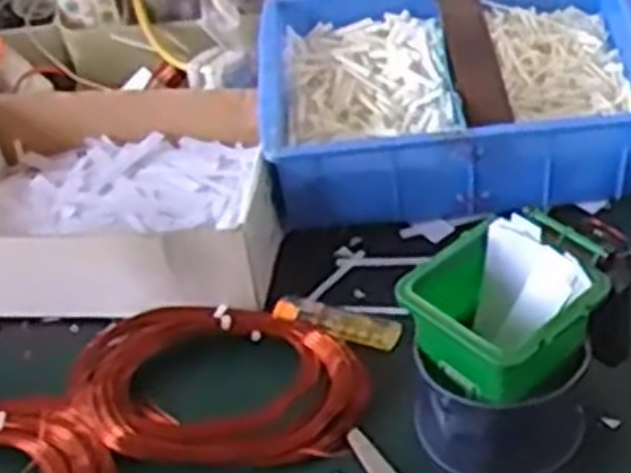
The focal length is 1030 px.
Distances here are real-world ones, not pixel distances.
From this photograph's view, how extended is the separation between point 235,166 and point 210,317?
0.500 feet

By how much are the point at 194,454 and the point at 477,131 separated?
11.46 inches

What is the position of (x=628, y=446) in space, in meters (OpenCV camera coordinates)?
(0.185, 0.125, 0.593)

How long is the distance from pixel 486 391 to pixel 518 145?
0.245 meters

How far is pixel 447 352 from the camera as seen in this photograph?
56.6cm

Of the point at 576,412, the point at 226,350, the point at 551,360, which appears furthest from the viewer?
the point at 226,350

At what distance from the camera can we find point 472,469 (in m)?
0.582

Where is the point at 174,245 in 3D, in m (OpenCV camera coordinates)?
(-0.092, 0.006, 0.689)

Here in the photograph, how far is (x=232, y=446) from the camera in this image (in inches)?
25.05

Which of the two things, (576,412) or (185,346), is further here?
(185,346)

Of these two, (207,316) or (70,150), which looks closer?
(207,316)

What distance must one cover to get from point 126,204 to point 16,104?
0.455 ft

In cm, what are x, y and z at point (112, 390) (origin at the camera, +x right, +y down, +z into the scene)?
(-13.1, 10.0, 67.8)

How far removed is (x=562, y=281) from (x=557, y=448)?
109 millimetres

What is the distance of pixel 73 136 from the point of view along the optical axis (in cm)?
84.3

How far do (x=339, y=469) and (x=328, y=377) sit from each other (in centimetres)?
6.3

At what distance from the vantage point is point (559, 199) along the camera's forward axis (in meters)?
0.762

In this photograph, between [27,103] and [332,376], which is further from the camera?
[27,103]

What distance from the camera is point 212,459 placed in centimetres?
63.5

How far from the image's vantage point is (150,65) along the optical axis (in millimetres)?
909

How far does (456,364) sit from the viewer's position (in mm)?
564

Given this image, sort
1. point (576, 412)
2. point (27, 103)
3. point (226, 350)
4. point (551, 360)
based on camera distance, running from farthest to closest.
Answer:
point (27, 103) → point (226, 350) → point (576, 412) → point (551, 360)

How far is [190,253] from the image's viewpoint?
2.277 feet
